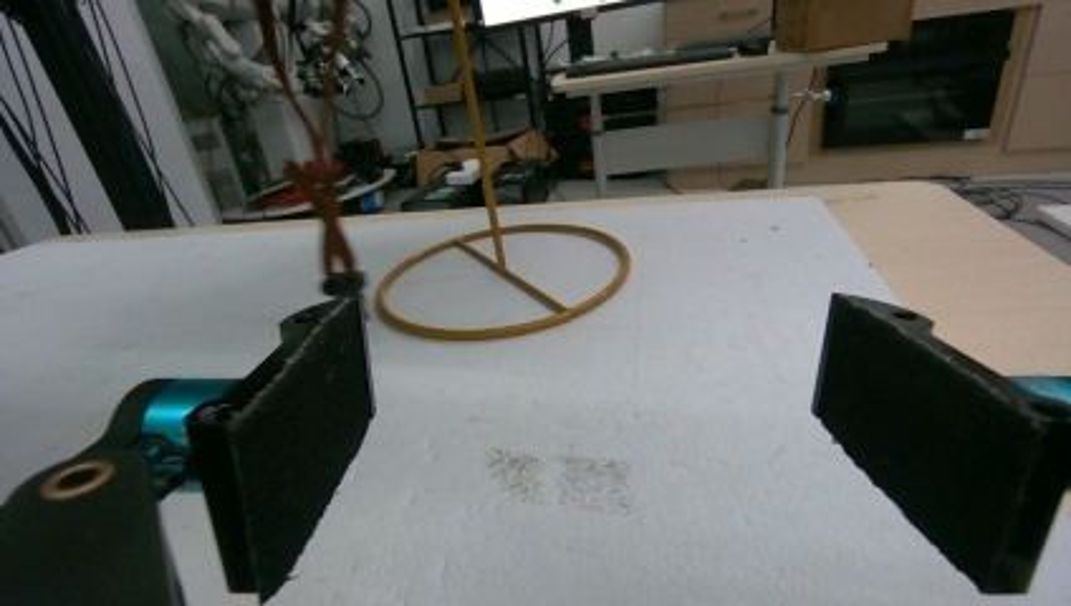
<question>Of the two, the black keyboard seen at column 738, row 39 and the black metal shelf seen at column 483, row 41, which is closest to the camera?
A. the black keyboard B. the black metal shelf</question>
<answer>A</answer>
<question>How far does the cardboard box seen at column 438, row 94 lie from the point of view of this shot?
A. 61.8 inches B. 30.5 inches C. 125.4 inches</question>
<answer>C</answer>
